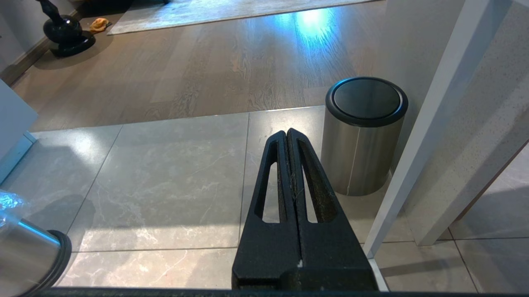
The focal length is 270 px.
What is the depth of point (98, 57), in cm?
165.7
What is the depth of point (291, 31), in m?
1.567
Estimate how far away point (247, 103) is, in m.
1.183
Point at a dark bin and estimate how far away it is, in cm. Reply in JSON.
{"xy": [364, 131], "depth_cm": 64.0}
